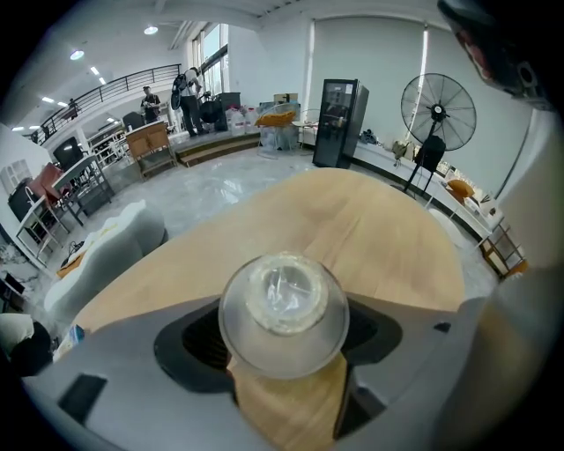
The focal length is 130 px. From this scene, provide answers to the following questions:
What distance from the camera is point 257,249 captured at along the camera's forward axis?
209mm

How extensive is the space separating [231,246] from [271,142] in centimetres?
259.4

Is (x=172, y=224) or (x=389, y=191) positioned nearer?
(x=389, y=191)

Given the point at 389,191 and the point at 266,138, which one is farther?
the point at 266,138

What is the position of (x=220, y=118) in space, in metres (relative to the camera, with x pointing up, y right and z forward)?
(2.543, -1.404, 2.458)

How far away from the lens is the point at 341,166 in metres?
1.547

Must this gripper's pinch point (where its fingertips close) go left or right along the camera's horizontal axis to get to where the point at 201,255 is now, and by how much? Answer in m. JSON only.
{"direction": "left", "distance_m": 0.139}

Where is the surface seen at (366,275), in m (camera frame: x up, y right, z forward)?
(-0.072, 0.127, 0.172)

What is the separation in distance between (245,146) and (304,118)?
1299 millimetres

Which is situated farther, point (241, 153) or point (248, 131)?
point (248, 131)

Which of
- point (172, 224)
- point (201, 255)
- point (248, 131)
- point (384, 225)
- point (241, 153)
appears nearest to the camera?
point (201, 255)

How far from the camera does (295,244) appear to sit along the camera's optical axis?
0.216m

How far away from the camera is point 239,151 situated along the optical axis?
2190mm

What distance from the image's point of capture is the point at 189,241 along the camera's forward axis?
219 mm

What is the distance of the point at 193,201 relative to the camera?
3.584ft

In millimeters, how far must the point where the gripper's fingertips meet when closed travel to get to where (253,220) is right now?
174

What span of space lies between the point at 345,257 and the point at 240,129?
3209 mm

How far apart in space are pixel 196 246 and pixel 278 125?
2024 mm

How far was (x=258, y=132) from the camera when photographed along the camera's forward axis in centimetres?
265.7

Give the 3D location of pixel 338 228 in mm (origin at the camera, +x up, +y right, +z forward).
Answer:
(-3, 110, 241)

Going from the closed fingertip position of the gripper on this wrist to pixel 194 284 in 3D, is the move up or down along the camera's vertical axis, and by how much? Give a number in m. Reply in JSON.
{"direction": "down", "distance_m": 0.029}

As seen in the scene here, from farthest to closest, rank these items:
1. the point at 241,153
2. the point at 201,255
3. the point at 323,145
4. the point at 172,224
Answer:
the point at 241,153 > the point at 323,145 > the point at 172,224 > the point at 201,255

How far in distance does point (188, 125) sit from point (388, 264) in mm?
3869

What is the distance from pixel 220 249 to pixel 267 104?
2.695 meters

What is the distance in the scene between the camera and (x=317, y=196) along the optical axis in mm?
314

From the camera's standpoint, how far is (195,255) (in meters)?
0.200

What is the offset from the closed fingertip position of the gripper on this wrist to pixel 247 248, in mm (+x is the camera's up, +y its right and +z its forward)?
(17, -63, 102)
